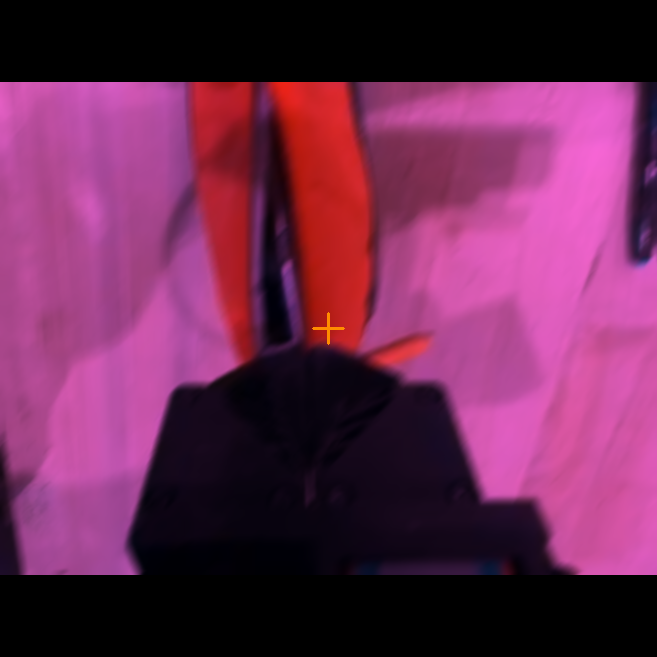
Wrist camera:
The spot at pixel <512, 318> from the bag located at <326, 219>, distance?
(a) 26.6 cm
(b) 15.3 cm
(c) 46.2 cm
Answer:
b
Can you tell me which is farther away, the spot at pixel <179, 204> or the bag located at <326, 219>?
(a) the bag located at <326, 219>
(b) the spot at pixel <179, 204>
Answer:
b
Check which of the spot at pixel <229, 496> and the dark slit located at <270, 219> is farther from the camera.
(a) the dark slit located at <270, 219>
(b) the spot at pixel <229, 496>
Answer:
a
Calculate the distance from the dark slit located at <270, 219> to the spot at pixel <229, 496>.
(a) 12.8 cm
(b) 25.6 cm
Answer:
a
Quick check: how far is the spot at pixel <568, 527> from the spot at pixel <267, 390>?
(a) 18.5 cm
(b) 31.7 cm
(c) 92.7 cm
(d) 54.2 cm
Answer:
b
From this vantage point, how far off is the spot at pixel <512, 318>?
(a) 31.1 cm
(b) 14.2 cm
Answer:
a
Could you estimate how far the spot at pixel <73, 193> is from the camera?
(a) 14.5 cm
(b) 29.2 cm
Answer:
b
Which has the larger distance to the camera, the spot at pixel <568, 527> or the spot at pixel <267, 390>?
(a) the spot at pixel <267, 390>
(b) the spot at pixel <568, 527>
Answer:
b
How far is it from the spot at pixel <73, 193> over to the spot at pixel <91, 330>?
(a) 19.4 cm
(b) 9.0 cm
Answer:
b
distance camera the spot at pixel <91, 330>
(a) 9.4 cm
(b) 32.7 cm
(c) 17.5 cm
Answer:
b
